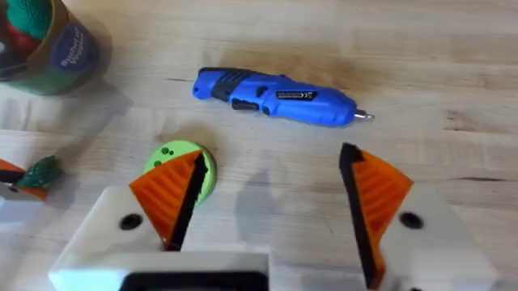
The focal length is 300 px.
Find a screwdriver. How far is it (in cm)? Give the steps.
Position in the image: (275, 97)
Edge pixels: (195, 80), (366, 112)
Size in pixels = √((366 − 195)² + (112 − 80)²) = 174 px
Real size ≈ 22.4 cm
Distance from the camera = focal length × real size / size in pixels = 300 × 22.4 / 174 = 38.6 cm
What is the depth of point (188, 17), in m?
0.449
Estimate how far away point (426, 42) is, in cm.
40.6
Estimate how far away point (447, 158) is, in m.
0.370
